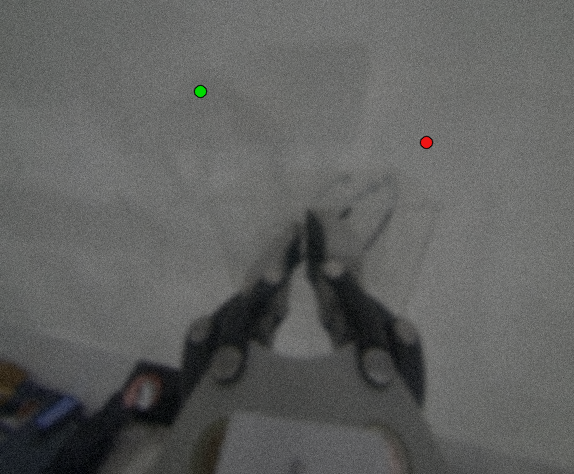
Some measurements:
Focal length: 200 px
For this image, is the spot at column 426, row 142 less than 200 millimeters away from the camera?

Yes

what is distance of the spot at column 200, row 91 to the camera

106 millimeters

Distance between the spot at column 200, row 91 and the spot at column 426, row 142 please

121 millimeters

